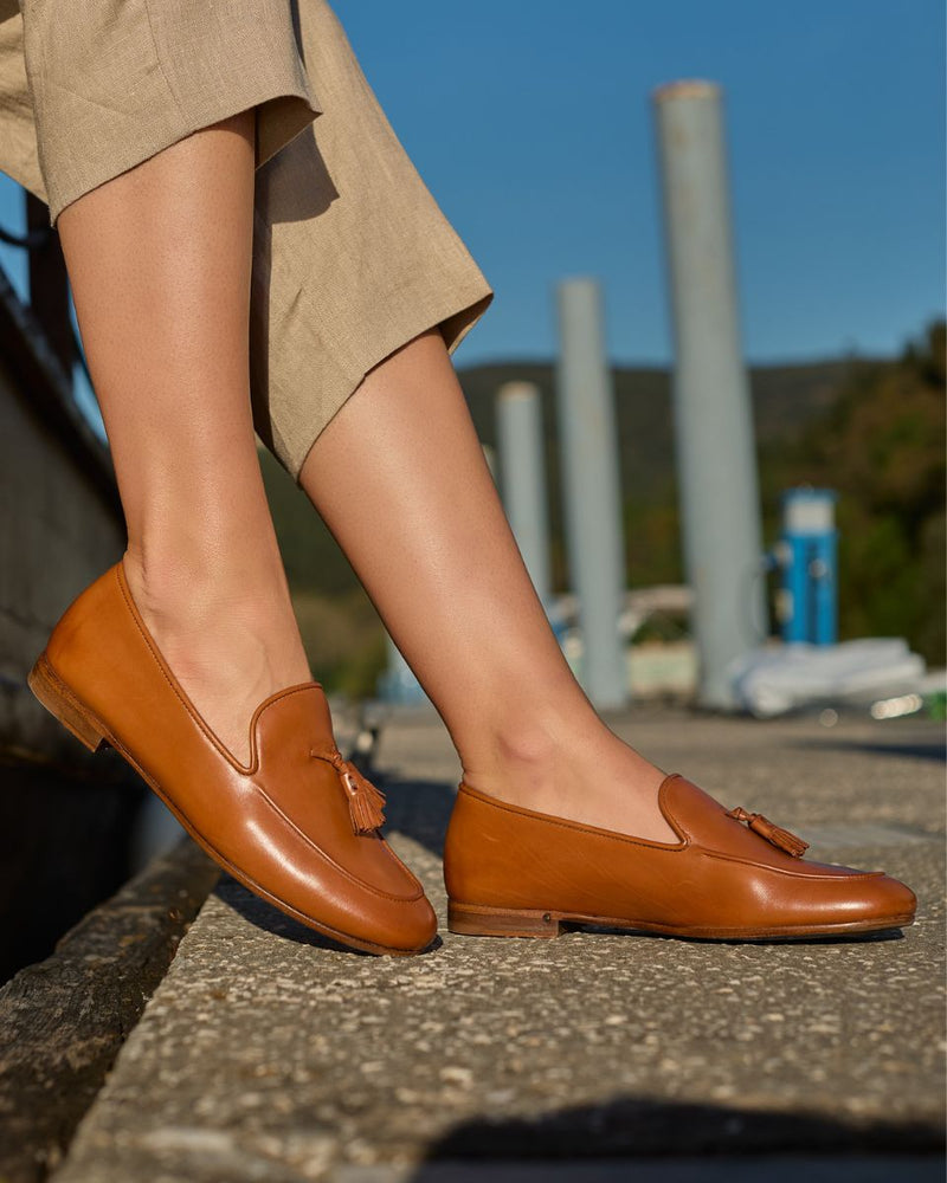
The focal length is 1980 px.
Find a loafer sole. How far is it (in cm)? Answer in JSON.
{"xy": [696, 932], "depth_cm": 106.3}
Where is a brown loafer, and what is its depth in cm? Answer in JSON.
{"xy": [654, 876], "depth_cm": 106.2}
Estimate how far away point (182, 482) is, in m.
1.05
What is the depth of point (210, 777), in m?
1.03
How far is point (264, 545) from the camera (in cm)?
107.4
